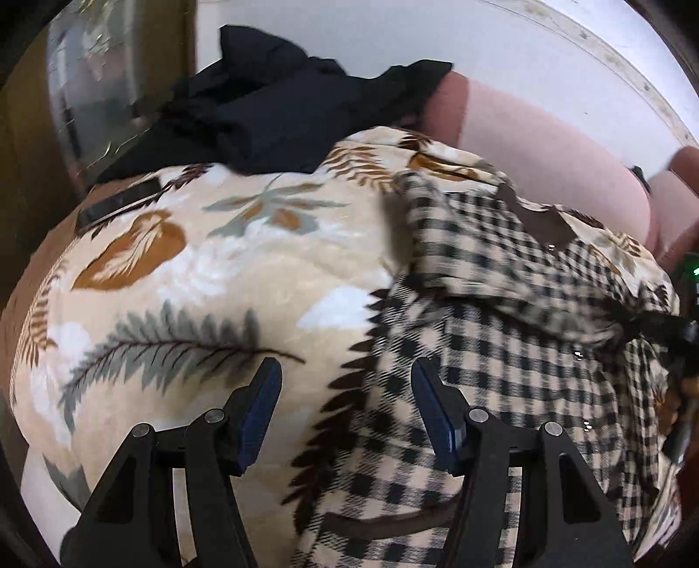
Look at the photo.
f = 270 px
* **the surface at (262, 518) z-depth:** 11.2cm
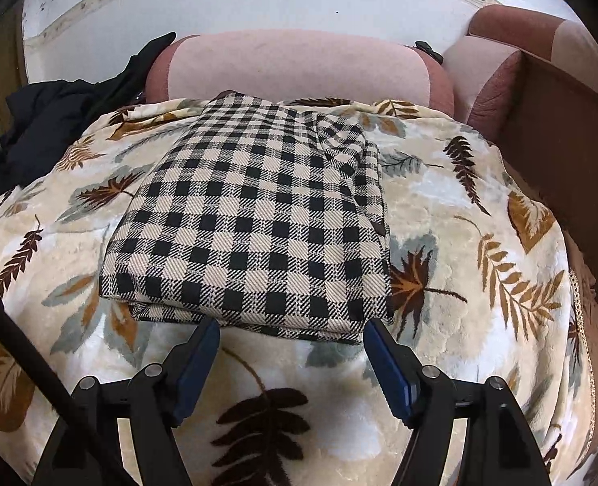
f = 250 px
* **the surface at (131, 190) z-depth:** 27.2cm
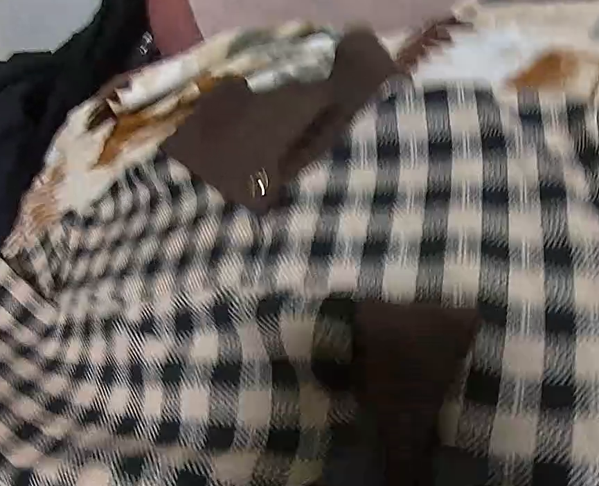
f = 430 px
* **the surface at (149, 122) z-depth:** 40.8cm
